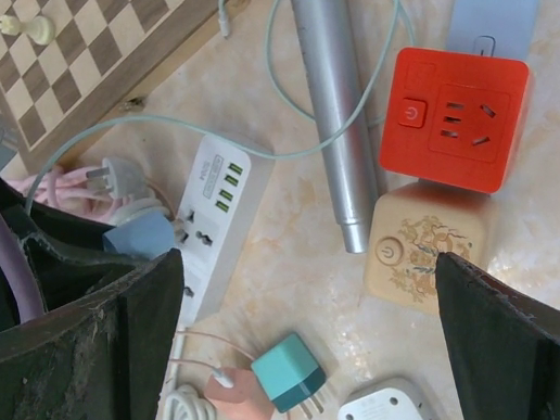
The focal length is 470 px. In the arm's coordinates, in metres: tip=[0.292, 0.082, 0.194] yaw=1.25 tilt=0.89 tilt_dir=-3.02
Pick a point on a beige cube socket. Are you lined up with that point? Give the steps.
Beige cube socket: at (431, 217)
Spot straight below the gripper: (400, 223)
Gap right in the image ≈ 0.015 m
Gap up in the image ≈ 0.004 m
Image right, in the arm's axes = (cos(yaw), sin(yaw)) = (cos(1.25), sin(1.25)) = (0.315, 0.949)
Image up, in the arm's axes = (-sin(yaw), cos(yaw)) = (-0.949, 0.315)
Move = gap right × image right + gap up × image up = 0.015 × (0.315, 0.949) + 0.004 × (-0.949, 0.315) = (0.001, 0.015) m
Goal = tip + move = (0.292, 0.082) + (0.001, 0.015) = (0.293, 0.097) m
Length of the move = √(0.001² + 0.015²) = 0.015 m
Lined up (within 0.02 m)? 0.015 < 0.02, so yes
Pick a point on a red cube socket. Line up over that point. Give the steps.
Red cube socket: at (457, 101)
Spot straight below the gripper: (400, 223)
Gap right in the image ≈ 0.026 m
Gap up in the image ≈ 0.058 m
Image right, in the arm's axes = (cos(yaw), sin(yaw)) = (cos(1.25), sin(1.25)) = (0.315, 0.949)
Image up, in the arm's axes = (-sin(yaw), cos(yaw)) = (-0.949, 0.315)
Move = gap right × image right + gap up × image up = 0.026 × (0.315, 0.949) + 0.058 × (-0.949, 0.315) = (-0.047, 0.043) m
Goal = tip + move = (0.292, 0.082) + (-0.047, 0.043) = (0.245, 0.125) m
Length of the move = √((-0.047)² + 0.043²) = 0.064 m
Lined up before moving (within 0.02 m)? 0.064 ≥ 0.02, so no
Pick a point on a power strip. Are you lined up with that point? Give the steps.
Power strip: at (230, 174)
Spot straight below the gripper: (400, 223)
Gap right in the image ≈ -0.146 m
Gap up in the image ≈ 0.019 m
Image right, in the arm's axes = (cos(yaw), sin(yaw)) = (cos(1.25), sin(1.25)) = (0.315, 0.949)
Image up, in the arm's axes = (-sin(yaw), cos(yaw)) = (-0.949, 0.315)
Move = gap right × image right + gap up × image up = -0.146 × (0.315, 0.949) + 0.019 × (-0.949, 0.315) = (-0.064, -0.133) m
Goal = tip + move = (0.292, 0.082) + (-0.064, -0.133) = (0.228, -0.051) m
Length of the move = √((-0.064)² + (-0.133)²) = 0.148 m
Lined up (within 0.02 m)? 0.148 ≥ 0.02, so no
